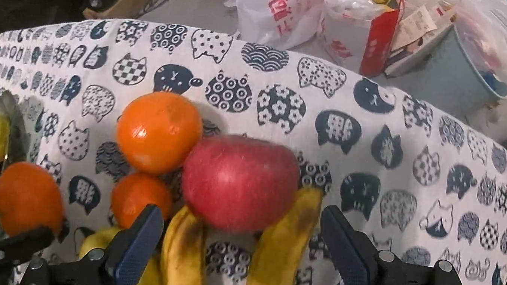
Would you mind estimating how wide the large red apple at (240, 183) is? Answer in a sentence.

The large red apple at (240, 183) is approximately 7 centimeters in width.

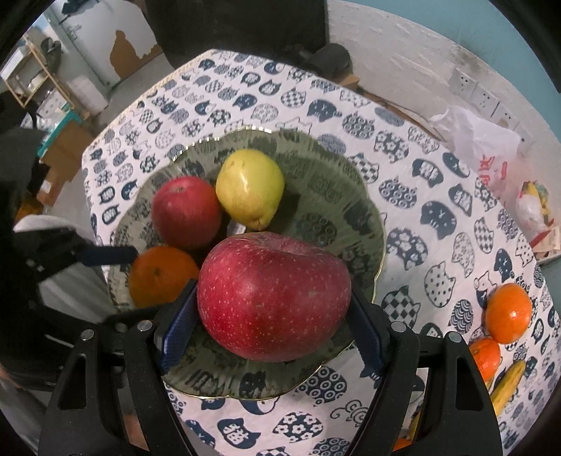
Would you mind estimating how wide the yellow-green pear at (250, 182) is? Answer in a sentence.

The yellow-green pear at (250, 182) is approximately 6 centimeters in width.

